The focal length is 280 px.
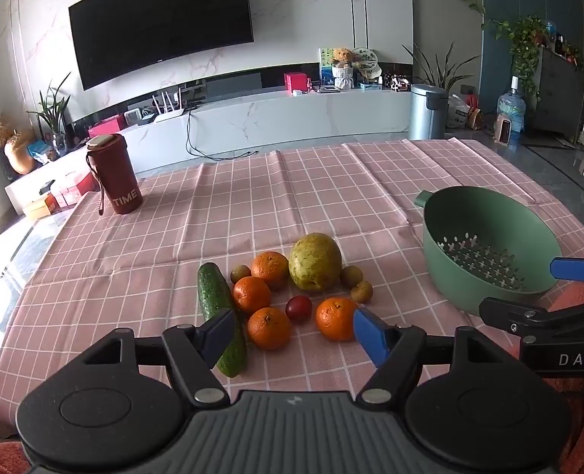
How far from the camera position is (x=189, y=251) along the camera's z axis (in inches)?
15.83

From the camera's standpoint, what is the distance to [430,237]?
26.6 cm

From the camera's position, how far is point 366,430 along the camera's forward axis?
47mm

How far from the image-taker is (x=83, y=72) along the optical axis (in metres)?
1.275

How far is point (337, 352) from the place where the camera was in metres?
0.266

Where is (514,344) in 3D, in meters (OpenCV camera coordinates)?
(0.254, 0.120, 0.232)

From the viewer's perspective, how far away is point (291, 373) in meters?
0.253

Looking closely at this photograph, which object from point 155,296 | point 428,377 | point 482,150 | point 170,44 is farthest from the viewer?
point 170,44

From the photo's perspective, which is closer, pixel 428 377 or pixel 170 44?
pixel 428 377

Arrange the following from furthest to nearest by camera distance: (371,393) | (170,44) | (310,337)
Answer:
1. (170,44)
2. (310,337)
3. (371,393)

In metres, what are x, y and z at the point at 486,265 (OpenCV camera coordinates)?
(0.271, 0.038, 0.329)

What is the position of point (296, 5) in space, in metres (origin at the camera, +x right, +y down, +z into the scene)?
(0.025, -1.518, 1.406)

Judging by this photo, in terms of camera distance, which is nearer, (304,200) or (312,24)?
(304,200)

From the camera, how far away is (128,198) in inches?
19.75

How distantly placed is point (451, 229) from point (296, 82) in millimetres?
1677

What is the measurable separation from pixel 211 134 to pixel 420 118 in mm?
1298

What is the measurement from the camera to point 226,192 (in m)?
0.531

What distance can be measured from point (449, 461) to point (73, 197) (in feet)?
6.866

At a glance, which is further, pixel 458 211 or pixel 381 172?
pixel 381 172

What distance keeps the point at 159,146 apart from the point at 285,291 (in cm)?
166.6

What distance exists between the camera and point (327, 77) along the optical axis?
1743mm

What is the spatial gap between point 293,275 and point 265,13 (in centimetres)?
186.7

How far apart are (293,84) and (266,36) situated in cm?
39.5
